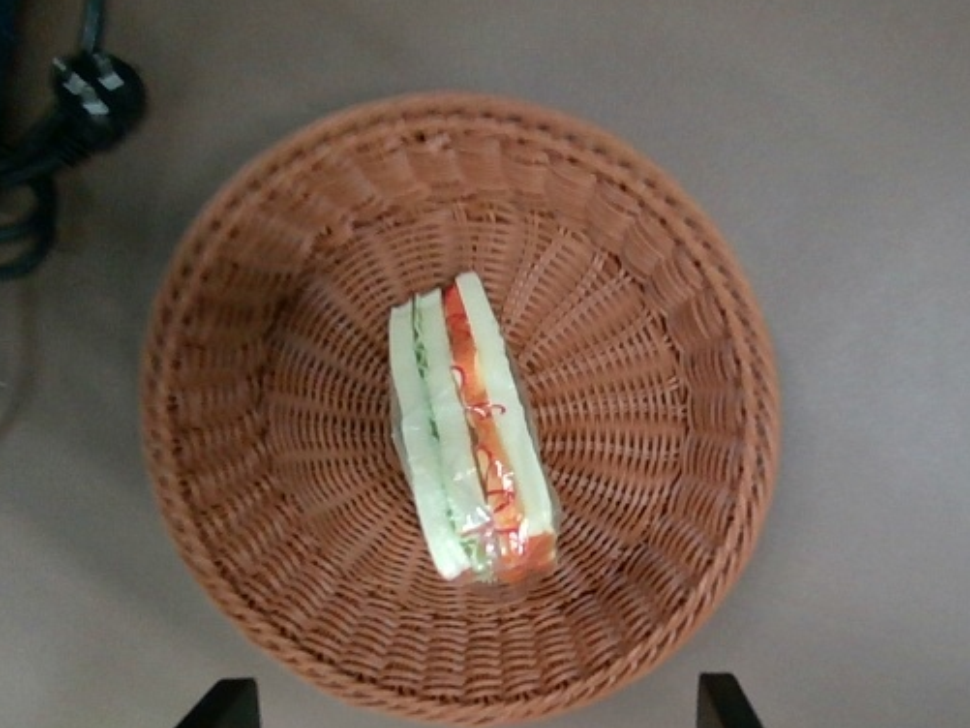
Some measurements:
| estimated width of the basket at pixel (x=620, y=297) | 29.1 centimetres |
